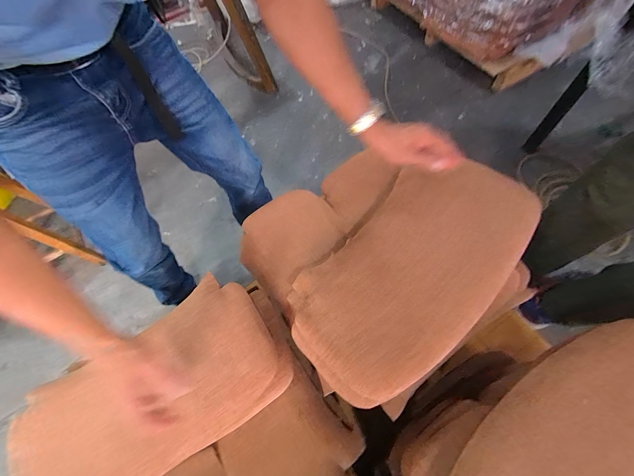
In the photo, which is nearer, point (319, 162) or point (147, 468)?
point (147, 468)

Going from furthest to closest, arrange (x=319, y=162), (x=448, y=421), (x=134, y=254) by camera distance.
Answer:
(x=319, y=162) → (x=134, y=254) → (x=448, y=421)

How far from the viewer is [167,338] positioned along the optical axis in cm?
46.7

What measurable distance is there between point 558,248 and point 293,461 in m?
0.73

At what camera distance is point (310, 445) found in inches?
18.35

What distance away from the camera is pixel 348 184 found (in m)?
0.67

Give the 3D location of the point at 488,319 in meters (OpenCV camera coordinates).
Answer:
(0.457, 0.217, 0.715)

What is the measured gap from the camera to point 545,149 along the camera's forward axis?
115.1 centimetres

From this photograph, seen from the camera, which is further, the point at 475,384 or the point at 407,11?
the point at 407,11

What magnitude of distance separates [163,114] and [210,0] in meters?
1.72

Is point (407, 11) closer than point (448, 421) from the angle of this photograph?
No

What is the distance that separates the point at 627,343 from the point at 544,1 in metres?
1.47

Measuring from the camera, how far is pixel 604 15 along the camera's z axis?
790mm

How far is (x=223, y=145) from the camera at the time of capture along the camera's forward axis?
57.4 centimetres

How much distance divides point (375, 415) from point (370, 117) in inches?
26.86

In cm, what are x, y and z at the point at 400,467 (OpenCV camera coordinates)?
(14.1, 38.8, 45.5)

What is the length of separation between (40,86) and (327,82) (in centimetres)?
39.4

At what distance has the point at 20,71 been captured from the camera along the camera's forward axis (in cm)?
35.7

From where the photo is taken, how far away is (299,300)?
50.8 centimetres

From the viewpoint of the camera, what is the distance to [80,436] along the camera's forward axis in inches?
17.03

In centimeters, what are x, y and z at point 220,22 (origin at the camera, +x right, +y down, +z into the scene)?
(-61.3, -136.8, 170.5)

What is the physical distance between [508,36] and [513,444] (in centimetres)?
153.7

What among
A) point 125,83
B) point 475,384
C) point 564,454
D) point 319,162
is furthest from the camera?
point 319,162
